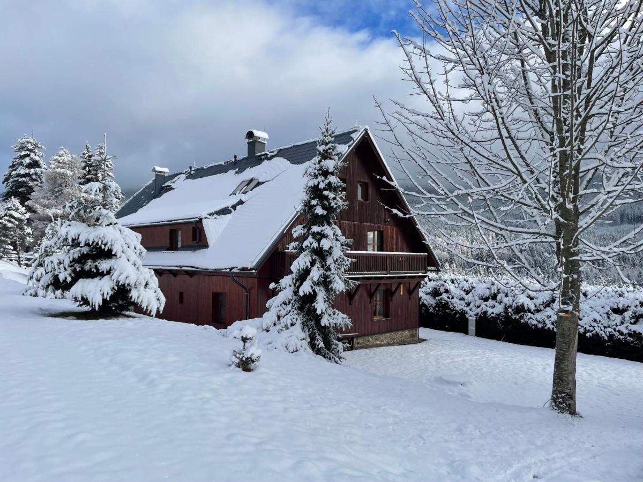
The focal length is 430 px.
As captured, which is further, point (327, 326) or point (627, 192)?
point (327, 326)

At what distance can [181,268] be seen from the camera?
18.7m

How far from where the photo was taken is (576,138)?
7453mm

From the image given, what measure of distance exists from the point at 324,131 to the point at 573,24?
29.3 feet

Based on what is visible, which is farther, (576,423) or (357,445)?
(576,423)

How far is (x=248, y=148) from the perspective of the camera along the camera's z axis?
24609 millimetres

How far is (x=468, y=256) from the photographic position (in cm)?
696

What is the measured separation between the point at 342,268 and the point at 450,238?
685cm

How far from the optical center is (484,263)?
22.6ft

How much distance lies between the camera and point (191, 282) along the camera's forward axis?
19.3 meters

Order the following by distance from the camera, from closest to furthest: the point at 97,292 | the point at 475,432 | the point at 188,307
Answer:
the point at 475,432 → the point at 97,292 → the point at 188,307

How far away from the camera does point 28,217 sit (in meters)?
43.2

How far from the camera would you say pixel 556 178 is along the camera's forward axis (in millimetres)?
7461

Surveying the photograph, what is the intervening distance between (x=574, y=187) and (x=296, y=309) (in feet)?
26.9

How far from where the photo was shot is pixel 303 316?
42.9ft

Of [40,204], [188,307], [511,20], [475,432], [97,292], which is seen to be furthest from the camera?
[40,204]

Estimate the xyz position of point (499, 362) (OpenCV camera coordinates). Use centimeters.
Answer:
(718, 491, 1744)

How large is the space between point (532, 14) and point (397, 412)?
7391mm

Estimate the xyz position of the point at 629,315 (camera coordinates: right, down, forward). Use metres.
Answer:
(13.09, 3.17, 18.38)

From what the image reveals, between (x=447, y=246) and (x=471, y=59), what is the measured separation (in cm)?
272

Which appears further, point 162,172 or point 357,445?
point 162,172

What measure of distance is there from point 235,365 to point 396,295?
13616 mm

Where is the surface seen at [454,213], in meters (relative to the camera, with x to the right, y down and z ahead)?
(2.06, -0.43, 6.72)
